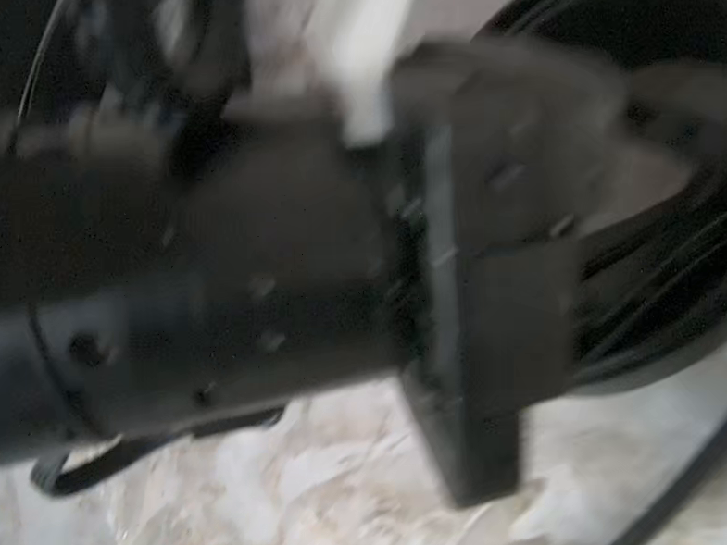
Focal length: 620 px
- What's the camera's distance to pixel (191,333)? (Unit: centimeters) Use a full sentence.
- The z-distance from the camera to pixel (191,333) is 10.4cm.
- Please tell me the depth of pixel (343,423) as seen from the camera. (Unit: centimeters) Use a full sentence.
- The depth of pixel (343,423) is 24.8cm.
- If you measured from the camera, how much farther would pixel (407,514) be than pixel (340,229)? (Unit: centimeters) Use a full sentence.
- Along the optical axis, pixel (407,514) is offset behind pixel (340,229) by 11.2cm.
